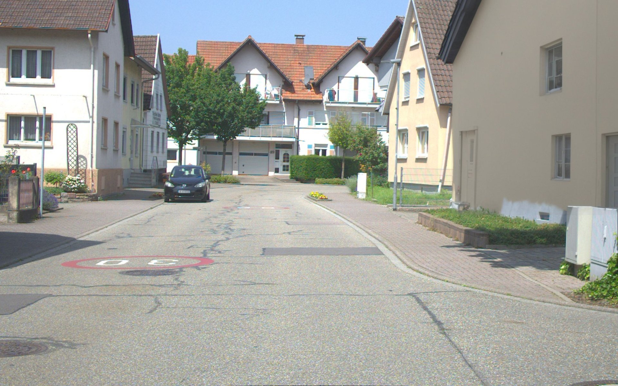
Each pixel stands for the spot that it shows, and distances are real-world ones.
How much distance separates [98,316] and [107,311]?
1.07 feet

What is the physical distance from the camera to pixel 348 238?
76.1 feet

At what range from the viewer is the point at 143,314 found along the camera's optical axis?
1140cm

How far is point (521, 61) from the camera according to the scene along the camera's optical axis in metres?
26.0

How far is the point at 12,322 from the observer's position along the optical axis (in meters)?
10.8

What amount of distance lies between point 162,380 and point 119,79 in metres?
37.1

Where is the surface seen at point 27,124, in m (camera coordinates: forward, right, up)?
(41.50, -10.53, 2.43)

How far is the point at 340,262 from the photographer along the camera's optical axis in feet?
57.5

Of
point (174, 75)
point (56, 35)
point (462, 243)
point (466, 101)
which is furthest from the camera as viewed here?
point (174, 75)

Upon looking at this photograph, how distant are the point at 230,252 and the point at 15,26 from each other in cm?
2399

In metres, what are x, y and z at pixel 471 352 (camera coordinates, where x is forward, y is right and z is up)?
(9.15, 1.36, -1.35)

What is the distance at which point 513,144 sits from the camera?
26.2 m

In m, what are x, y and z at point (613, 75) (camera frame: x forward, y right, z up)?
(21.55, 5.99, 2.21)

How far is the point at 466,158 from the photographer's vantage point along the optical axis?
48.7 meters

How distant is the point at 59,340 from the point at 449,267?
26.3 feet

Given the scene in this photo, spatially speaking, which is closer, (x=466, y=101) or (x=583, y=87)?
(x=583, y=87)

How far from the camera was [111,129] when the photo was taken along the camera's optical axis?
42.0 meters

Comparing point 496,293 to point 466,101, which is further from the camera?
point 466,101

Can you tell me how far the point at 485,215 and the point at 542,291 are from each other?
10.8 meters

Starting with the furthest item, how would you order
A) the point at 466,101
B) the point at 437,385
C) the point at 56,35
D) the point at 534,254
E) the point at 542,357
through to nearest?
the point at 466,101 > the point at 56,35 > the point at 534,254 > the point at 542,357 > the point at 437,385

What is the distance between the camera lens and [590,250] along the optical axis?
14.5 metres

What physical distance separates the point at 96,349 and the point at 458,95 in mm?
40465

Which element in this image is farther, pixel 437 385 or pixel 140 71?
pixel 140 71
